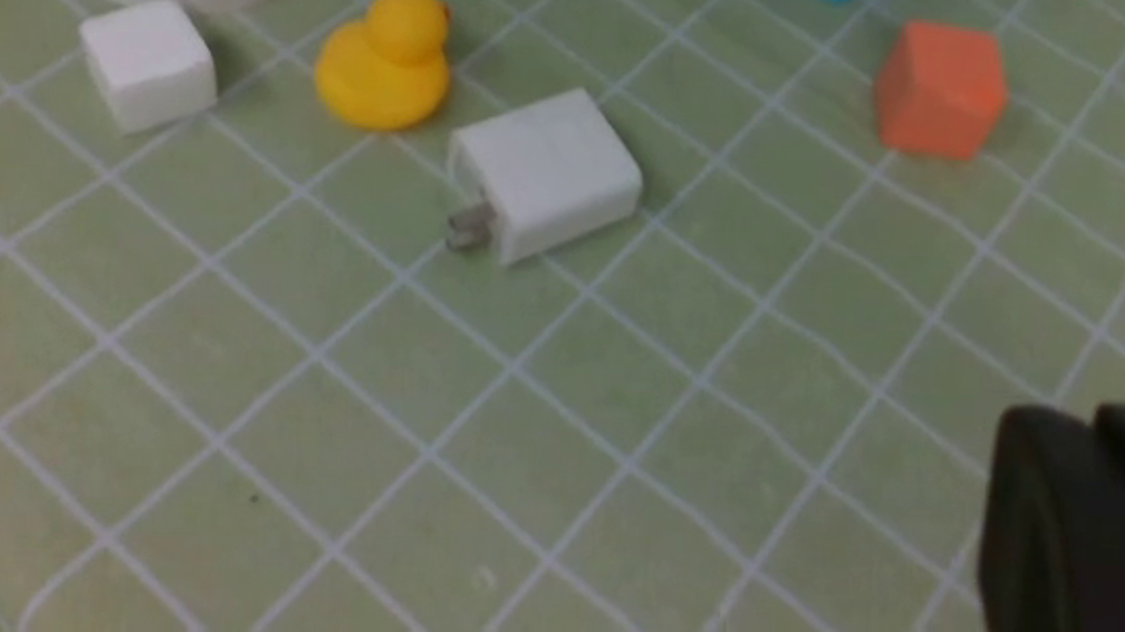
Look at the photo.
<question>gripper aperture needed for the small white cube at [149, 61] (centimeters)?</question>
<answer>Around 3.8 cm across.</answer>
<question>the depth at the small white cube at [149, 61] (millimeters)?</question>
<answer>Around 427 mm.</answer>
